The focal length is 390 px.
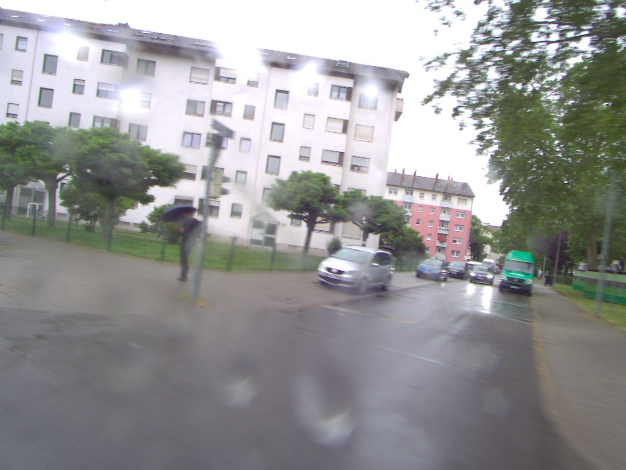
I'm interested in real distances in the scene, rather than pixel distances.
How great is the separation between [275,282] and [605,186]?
2478cm

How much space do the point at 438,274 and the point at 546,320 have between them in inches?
524

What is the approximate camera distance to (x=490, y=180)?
33.2 meters

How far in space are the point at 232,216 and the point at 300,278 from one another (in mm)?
19847

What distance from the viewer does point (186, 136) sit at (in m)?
35.2

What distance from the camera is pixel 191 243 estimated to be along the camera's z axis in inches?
412

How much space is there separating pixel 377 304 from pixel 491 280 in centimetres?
2334

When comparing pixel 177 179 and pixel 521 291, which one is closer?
pixel 177 179

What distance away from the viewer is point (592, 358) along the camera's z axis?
7.22 metres

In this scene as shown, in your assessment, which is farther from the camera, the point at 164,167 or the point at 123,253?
the point at 164,167

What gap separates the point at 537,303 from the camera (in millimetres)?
18758

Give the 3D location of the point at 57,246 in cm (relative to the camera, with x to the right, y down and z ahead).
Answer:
(-893, 40, 1412)

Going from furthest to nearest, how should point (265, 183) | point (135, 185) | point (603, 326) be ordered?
1. point (265, 183)
2. point (135, 185)
3. point (603, 326)

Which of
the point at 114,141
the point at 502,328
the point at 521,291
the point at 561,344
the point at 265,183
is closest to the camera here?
the point at 561,344

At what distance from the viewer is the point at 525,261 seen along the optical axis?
25.0 m

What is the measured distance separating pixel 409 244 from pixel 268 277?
28.6 m

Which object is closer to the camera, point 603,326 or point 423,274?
point 603,326

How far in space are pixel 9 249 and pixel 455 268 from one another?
108 ft

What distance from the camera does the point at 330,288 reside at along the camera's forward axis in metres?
14.2

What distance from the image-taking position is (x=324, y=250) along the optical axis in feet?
109

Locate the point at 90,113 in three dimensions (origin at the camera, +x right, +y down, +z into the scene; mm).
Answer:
(-18758, -9809, 34155)

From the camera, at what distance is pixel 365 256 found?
16.8m

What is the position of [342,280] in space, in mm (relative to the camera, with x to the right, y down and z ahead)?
(1064, 1543, 13493)
